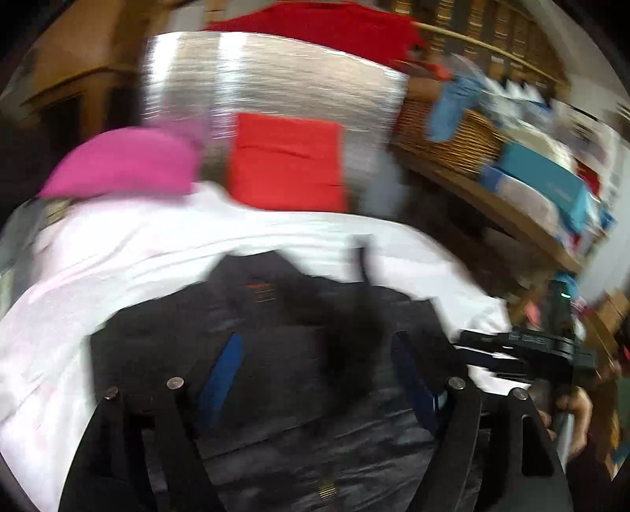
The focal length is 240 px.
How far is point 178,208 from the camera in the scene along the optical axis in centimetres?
43.5

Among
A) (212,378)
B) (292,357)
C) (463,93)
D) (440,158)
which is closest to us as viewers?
(212,378)

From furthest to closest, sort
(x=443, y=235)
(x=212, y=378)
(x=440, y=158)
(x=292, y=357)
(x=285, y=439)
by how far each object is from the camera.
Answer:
(x=443, y=235), (x=440, y=158), (x=292, y=357), (x=285, y=439), (x=212, y=378)

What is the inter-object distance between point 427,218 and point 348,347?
1071mm

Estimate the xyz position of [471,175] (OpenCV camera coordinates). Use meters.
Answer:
(0.527, -0.317, 0.627)

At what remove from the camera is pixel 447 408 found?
0.205 ft

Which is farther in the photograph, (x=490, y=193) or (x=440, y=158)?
(x=440, y=158)

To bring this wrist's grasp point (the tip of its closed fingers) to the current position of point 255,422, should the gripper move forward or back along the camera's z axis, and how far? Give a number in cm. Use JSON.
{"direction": "forward", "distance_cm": 7.7}

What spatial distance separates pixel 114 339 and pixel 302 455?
25.5cm

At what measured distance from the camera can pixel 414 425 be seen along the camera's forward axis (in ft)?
0.76

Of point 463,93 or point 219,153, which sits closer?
point 463,93

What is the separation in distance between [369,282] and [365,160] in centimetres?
73.1

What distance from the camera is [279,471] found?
0.557 feet

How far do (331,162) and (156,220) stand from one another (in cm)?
60.9

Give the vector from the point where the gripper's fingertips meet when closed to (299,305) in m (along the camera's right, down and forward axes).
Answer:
(-0.018, 0.016, 0.219)

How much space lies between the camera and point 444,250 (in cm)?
69.3

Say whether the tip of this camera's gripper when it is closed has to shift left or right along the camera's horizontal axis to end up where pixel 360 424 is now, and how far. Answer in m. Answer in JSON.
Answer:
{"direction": "right", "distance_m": 0.056}

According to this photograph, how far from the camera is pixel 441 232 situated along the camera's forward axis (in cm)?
105.6

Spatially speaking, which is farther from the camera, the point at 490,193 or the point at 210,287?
the point at 490,193

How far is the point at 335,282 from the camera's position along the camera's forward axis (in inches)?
16.26

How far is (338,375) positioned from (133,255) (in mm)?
419

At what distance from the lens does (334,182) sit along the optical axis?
783mm

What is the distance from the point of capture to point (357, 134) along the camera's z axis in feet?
2.86

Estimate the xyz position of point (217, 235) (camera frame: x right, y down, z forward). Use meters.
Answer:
(-0.191, -0.071, 0.456)

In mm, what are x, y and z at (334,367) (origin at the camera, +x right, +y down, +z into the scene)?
(28, 122, 287)

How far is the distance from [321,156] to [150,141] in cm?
55.5

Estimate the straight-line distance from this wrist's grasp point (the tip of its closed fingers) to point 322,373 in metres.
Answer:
0.17
